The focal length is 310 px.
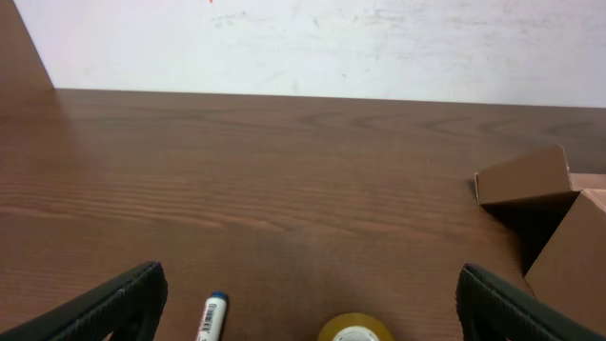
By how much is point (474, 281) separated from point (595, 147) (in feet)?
1.723

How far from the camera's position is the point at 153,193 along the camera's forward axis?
0.362 m

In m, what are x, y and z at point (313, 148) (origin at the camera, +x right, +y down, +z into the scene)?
(0.016, -0.032, 0.441)

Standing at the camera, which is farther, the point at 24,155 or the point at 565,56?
the point at 565,56

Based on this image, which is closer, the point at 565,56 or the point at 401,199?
the point at 401,199

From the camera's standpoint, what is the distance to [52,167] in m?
0.406

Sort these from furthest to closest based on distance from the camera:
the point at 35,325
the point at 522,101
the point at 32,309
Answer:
1. the point at 522,101
2. the point at 32,309
3. the point at 35,325

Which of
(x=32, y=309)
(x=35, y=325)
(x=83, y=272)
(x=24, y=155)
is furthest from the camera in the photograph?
(x=24, y=155)

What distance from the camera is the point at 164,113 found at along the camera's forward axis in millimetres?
536

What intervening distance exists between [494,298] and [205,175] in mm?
358

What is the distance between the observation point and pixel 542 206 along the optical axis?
0.284m

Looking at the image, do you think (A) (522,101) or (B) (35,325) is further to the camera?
(A) (522,101)

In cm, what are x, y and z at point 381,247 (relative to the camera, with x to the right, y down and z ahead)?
(7.6, 7.4, 29.6)

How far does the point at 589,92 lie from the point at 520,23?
18.9 cm

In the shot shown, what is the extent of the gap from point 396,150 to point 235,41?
32.5 cm

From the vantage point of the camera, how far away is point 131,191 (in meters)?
0.365

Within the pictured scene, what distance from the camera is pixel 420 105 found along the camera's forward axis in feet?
1.828

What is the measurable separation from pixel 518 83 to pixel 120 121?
671 millimetres

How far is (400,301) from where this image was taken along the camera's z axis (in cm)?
24.9

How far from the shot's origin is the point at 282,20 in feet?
1.623

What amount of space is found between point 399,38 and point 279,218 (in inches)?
13.94

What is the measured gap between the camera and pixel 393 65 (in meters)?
0.514

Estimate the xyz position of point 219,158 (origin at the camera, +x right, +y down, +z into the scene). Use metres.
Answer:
(-0.113, -0.016, 0.422)
